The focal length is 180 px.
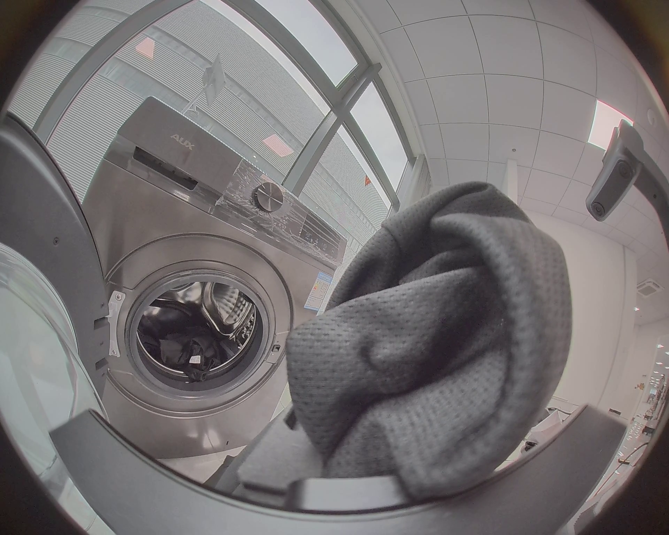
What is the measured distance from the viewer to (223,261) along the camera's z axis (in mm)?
317

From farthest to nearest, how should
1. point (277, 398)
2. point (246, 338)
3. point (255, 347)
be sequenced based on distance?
point (246, 338)
point (277, 398)
point (255, 347)

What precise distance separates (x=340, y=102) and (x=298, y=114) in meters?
0.424

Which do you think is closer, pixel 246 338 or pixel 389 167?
pixel 246 338

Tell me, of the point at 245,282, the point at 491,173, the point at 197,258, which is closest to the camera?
the point at 197,258

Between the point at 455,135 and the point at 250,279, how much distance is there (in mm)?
2734

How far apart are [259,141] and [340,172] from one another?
74.8 centimetres

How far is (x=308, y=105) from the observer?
109.4 centimetres

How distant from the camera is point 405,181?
2.327 m

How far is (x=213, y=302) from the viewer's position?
0.564 metres

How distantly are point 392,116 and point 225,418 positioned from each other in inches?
111.03

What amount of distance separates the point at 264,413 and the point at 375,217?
6.976ft

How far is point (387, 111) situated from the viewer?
1.671 metres

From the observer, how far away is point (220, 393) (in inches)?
13.83

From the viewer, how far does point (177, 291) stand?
1.508ft

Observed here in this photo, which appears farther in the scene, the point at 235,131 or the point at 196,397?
the point at 235,131

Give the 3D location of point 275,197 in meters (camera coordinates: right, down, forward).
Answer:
(-0.119, -0.139, 0.338)

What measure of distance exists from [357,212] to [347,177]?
0.395 metres

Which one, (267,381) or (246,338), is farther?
(246,338)

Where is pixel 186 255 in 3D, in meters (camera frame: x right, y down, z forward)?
(-0.261, -0.019, 0.263)

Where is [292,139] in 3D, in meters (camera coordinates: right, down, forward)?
(-0.303, -0.926, 1.124)

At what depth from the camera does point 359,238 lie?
2.022 m

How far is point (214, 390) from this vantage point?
1.118ft
